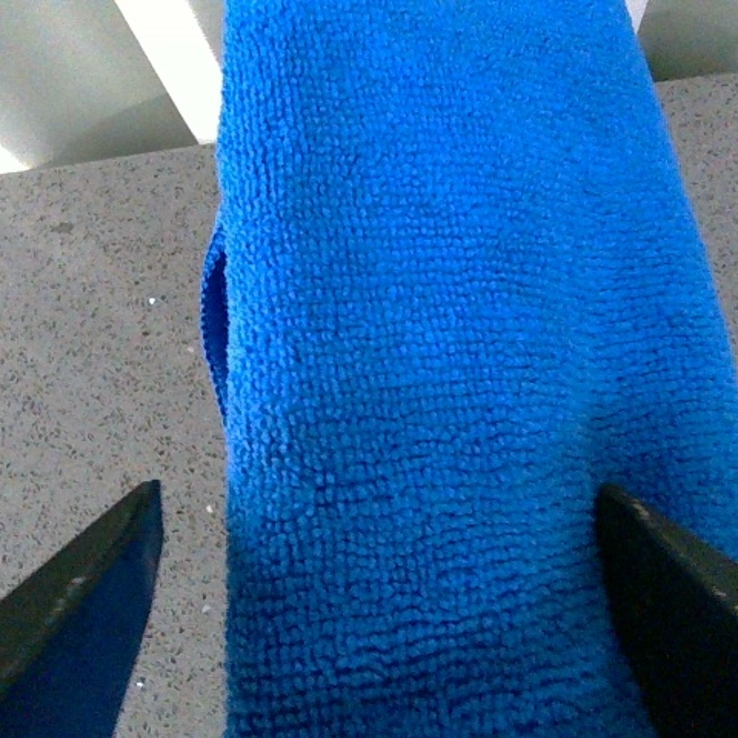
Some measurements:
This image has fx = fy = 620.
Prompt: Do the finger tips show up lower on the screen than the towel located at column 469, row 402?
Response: yes

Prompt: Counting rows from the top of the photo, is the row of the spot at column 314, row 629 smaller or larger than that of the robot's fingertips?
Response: larger

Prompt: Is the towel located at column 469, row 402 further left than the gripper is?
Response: no

